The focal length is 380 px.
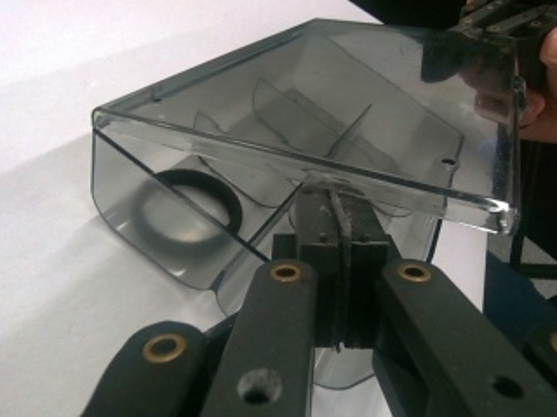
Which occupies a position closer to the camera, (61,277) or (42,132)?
(61,277)

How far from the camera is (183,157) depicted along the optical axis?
0.630ft

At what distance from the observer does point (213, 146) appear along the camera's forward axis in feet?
0.36

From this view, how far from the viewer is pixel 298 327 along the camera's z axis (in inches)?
2.32

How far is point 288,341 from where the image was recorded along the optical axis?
5.6 centimetres

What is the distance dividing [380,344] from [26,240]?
0.417ft

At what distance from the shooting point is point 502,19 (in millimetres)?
247

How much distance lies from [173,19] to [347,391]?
26.9 cm

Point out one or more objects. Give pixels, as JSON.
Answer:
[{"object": "clear lid", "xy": [336, 96]}]

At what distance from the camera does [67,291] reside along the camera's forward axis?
0.13m

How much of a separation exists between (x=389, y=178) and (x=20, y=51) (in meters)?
0.20

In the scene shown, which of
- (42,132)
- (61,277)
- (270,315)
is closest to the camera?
(270,315)

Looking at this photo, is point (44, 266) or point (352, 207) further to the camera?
point (44, 266)

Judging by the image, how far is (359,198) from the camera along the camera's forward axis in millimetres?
99

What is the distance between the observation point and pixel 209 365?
0.06m

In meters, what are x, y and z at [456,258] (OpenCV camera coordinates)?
(0.110, 0.031, 0.230)

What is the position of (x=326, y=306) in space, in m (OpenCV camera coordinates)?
(0.010, 0.021, 0.081)

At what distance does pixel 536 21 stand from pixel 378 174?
0.689ft
